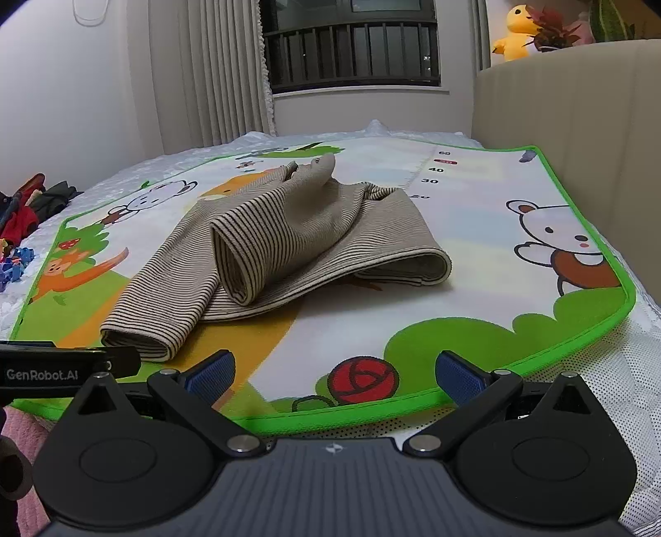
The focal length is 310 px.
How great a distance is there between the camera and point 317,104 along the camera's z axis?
203.1cm

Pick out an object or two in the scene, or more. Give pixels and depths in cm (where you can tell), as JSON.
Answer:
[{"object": "yellow plush duck", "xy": [516, 32]}, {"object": "white quilted bed cover", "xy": [620, 371]}, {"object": "beige padded headboard", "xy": [557, 108], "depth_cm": 42.7}, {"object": "red-leafed potted plant", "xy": [554, 29]}]

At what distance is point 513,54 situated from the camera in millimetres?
801

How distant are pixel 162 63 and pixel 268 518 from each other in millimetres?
2601

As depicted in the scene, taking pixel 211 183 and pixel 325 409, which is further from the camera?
pixel 211 183

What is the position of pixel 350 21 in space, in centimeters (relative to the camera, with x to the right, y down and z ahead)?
(12.1, -192.9, 166.4)

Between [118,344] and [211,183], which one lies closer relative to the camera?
[118,344]

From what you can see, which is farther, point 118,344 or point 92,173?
point 92,173

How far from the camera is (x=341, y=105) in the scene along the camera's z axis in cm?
199.6

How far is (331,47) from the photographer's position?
6.061 ft

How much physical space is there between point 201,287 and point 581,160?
0.596 m

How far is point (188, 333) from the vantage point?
22.1 cm

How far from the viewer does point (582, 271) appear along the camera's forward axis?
9.15 inches

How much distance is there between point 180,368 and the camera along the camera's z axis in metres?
0.192

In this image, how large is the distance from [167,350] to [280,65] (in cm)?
257.4

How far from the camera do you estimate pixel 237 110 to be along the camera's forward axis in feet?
6.712

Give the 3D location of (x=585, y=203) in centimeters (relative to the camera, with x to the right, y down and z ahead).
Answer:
(41.5, -12.9, 36.7)

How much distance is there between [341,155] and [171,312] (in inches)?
25.35
